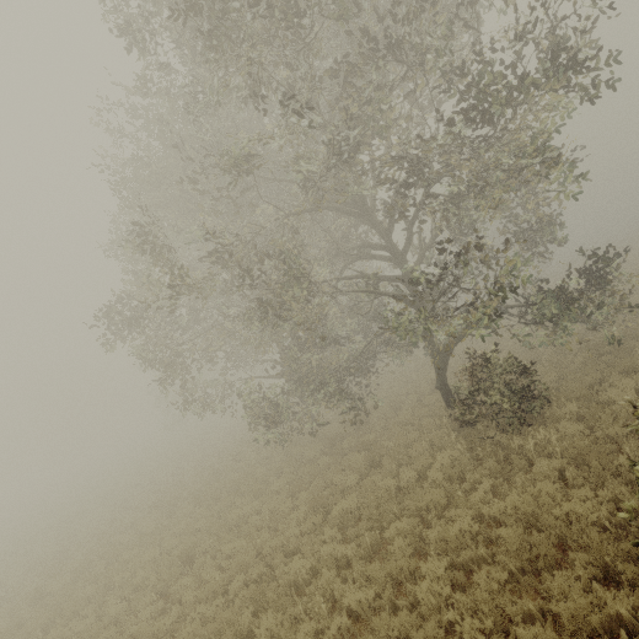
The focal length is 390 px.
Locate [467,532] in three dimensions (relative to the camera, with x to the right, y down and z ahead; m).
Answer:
(2.82, 4.09, 7.23)

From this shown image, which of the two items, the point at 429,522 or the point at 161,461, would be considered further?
the point at 161,461

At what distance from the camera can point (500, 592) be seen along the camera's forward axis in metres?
5.87

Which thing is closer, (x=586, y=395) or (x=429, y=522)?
(x=429, y=522)

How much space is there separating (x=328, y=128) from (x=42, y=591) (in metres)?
18.6

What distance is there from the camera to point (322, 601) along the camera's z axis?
6900 millimetres

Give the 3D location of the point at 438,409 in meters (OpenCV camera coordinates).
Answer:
(4.57, 3.54, 14.95)

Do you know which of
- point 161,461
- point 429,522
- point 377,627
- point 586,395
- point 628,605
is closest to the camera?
point 628,605

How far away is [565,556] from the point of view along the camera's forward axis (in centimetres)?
615

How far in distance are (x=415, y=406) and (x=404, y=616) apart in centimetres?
1148

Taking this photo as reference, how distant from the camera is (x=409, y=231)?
13.2 m

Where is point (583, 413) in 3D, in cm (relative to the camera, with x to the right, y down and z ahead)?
(677, 245, 993)

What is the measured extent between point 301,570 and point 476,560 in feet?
12.4

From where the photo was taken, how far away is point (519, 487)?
325 inches

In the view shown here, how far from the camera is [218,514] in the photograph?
14570mm

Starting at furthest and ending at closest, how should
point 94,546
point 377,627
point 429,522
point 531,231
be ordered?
point 94,546 > point 531,231 > point 429,522 > point 377,627

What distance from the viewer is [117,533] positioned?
1741 centimetres
